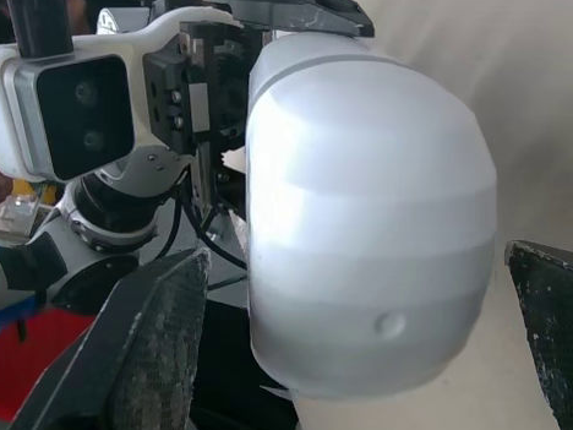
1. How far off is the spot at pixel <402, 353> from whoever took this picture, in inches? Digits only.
3.2
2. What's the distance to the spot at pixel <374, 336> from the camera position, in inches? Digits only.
3.2
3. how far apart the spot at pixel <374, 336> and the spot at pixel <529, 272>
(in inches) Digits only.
1.3
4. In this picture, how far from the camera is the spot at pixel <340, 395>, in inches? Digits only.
3.4
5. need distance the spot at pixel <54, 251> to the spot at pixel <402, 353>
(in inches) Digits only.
12.2
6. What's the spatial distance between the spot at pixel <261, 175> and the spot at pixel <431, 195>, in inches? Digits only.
1.2
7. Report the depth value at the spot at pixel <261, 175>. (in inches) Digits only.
3.4
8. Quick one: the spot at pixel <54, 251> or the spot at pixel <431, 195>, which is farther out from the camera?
spot at pixel <54, 251>
